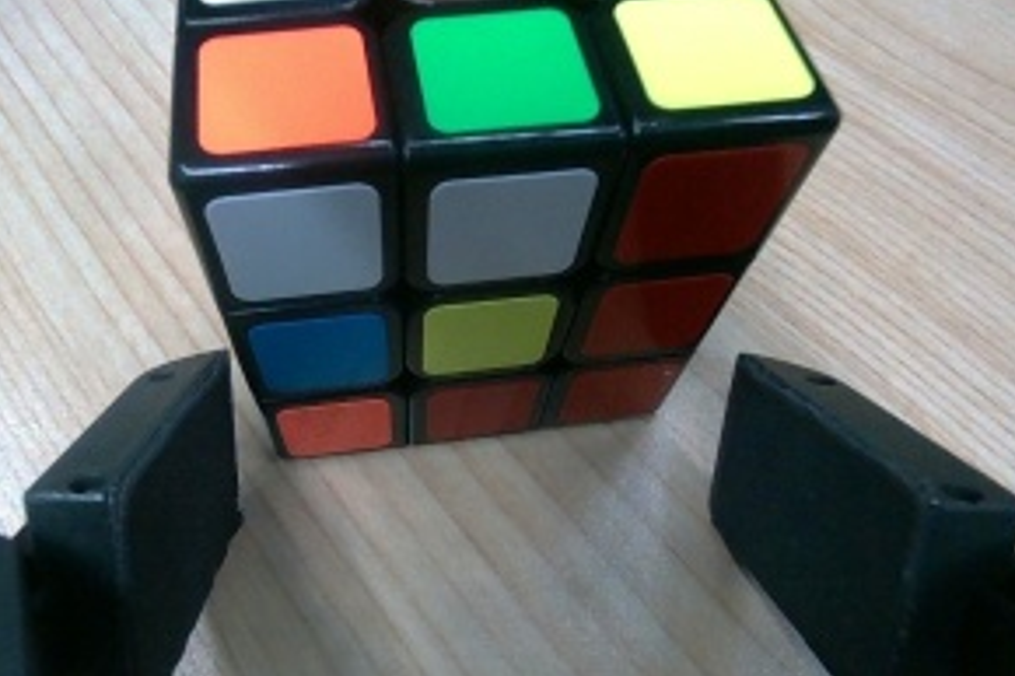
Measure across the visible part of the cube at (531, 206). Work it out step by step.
Real span: about 4.8 cm
Edge pixels: (183, 206), (782, 206)
Span in the image = 782 - 183 = 599 px
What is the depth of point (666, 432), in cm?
10.9
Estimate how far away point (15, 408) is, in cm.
11.2
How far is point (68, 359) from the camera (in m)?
0.12
